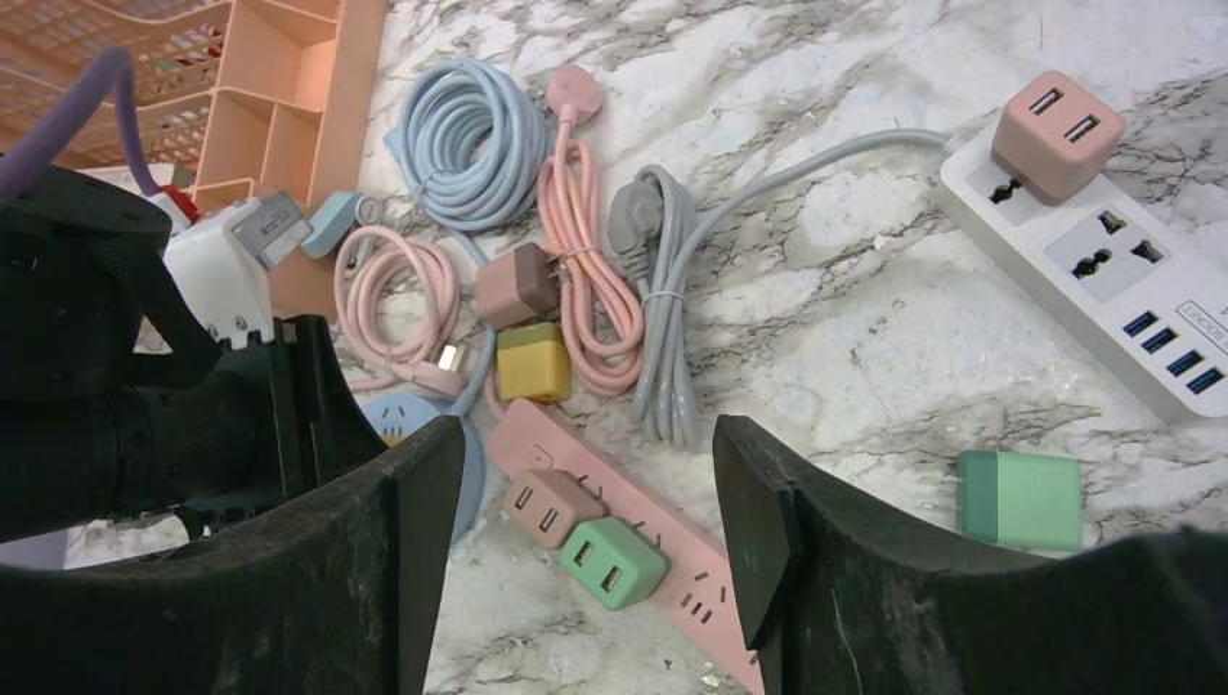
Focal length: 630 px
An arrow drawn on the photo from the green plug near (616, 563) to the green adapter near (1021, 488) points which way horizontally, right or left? right
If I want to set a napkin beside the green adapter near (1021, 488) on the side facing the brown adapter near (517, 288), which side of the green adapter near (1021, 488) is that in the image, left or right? left
